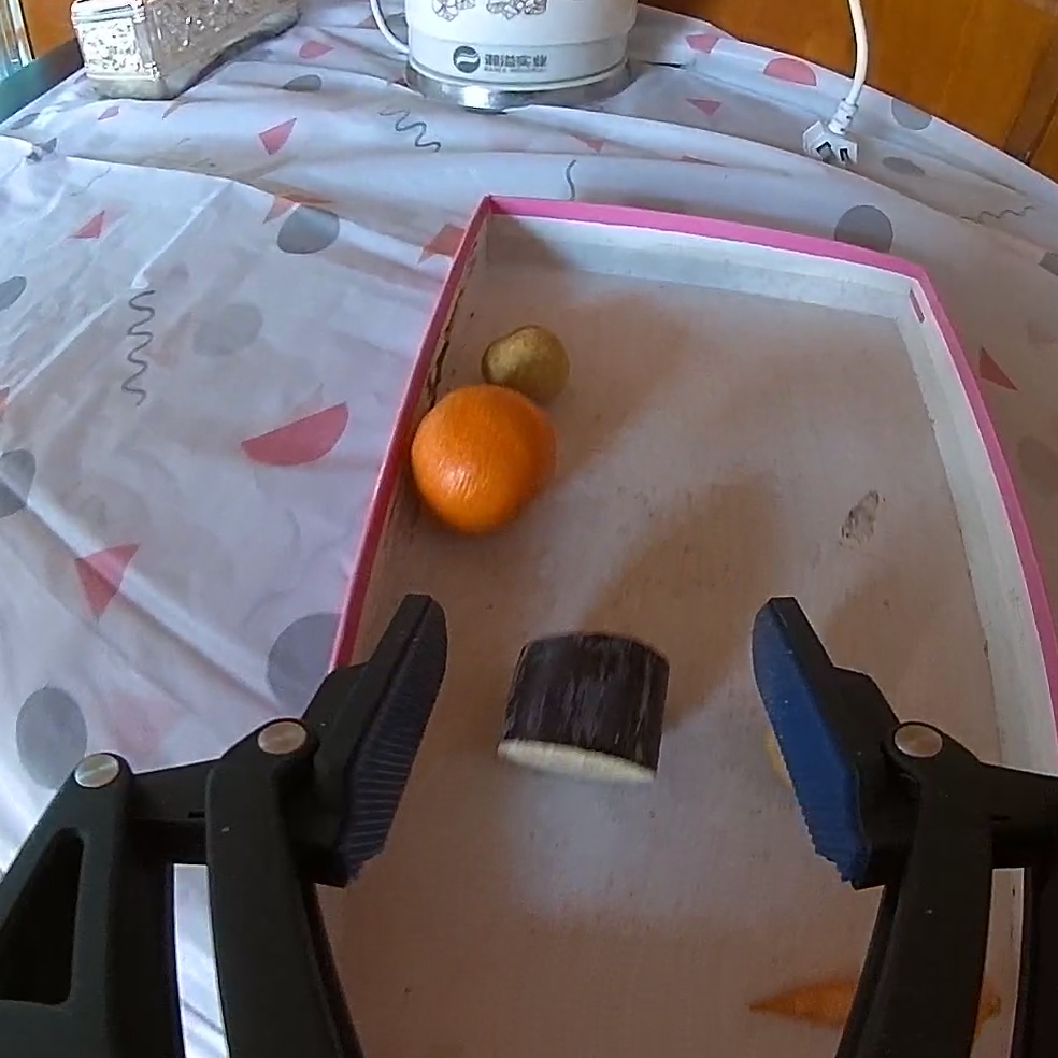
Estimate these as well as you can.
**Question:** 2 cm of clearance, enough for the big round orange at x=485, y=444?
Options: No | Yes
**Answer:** No

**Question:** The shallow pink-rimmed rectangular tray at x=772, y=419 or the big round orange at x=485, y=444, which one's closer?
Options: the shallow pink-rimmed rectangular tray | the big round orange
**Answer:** the big round orange

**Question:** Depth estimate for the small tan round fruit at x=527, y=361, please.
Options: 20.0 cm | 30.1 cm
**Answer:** 20.0 cm

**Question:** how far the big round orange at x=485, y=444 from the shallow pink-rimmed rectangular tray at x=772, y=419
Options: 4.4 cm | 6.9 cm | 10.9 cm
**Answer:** 10.9 cm

